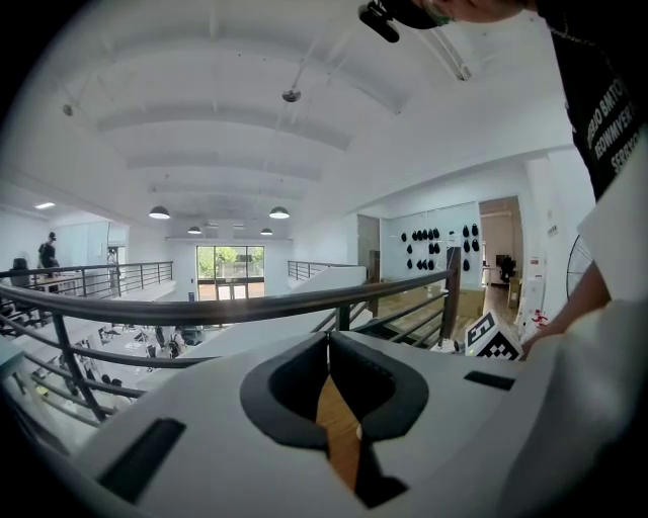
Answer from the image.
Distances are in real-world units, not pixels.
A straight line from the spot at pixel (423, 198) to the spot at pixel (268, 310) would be 3.8 m long.
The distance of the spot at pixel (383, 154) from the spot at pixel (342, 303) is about 2.8 m.
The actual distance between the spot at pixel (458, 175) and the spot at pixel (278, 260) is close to 6.6 m.
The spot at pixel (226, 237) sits 5.4 m from the camera.
